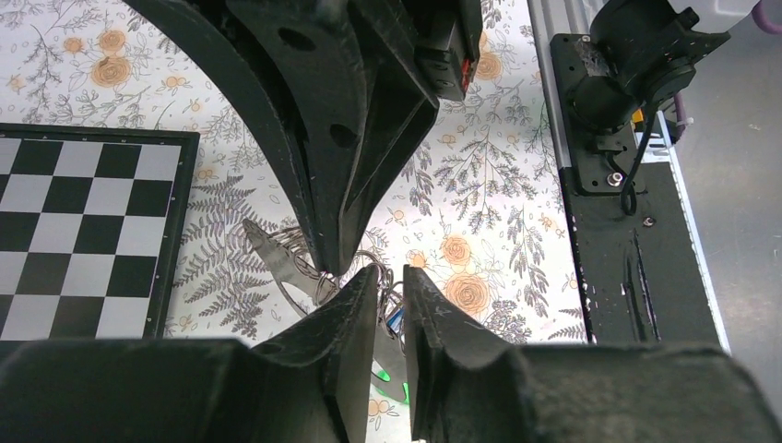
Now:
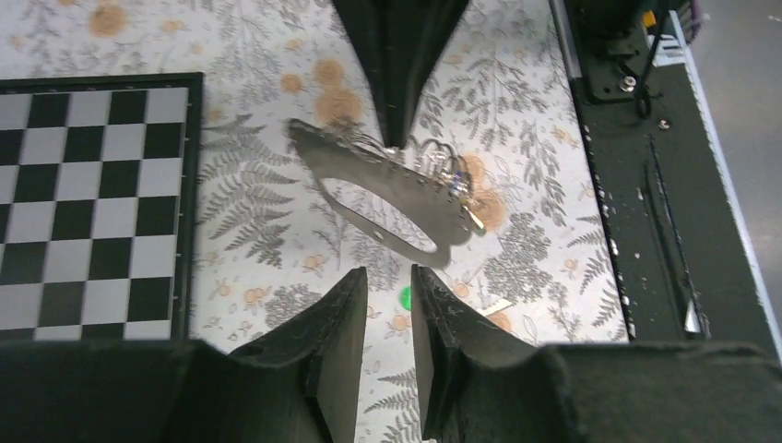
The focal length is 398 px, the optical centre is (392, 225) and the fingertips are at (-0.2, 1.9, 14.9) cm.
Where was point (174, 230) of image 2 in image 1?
[149, 293]
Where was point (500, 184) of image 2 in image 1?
[484, 268]
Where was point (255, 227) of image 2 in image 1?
[234, 293]
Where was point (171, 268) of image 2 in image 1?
[142, 329]
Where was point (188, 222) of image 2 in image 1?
[164, 285]
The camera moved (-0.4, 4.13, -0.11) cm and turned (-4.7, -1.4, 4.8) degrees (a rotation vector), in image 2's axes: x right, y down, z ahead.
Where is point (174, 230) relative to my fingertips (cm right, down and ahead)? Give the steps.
Match in image 1: (149, 293)
Lens distortion: small
With the camera's turn undone = (149, 293) rotated by (4.7, 1.4, -4.8) degrees = (170, 278)
Parallax in y = 278 - 230 = 48 px
Pixels from centre = 278 - 225 = 53 px
Depth = (focal length * move down - pixels from centre * move ahead) / parallax = (398 * 4.13 - 53 * (-0.11)) / 48 = (1643.74 - (-5.83)) / 48 = 1649.57 / 48 = 34.4 cm
Right of the camera ~ -19.0 cm
Down from the camera ~ 0.4 cm
Offset = (right, down, depth) - fingertips = (-19.0, 0.4, 34.4) - (-0.2, 1.9, 14.9) = (-18.8, -1.5, 19.5) cm
Between the fingers? no
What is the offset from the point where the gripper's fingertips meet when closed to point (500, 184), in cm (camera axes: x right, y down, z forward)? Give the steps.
Match in image 1: (484, 268)
Lens distortion: small
With the camera's turn undone = (484, 268) rotated by (4.7, 1.4, -4.8) degrees = (496, 227)
Parallax in y = 227 - 184 = 43 px
Pixels from centre = 227 - 225 = 2 px
Depth = (focal length * move down - pixels from centre * move ahead) / parallax = (398 * 4.13 - 2 * (-0.11)) / 43 = (1643.74 - (-0.22)) / 43 = 1643.96 / 43 = 38.2 cm
Right of the camera = (x - centre x) * depth / focal length = (500 - 392) * 38.2 / 398 = 10.4 cm
Down from the camera = (y - centre y) * depth / focal length = (184 - 225) * 38.2 / 398 = -3.9 cm
Offset = (right, down, depth) - fingertips = (10.4, -3.9, 38.2) - (-0.2, 1.9, 14.9) = (10.6, -5.8, 23.3) cm
Between the fingers? no
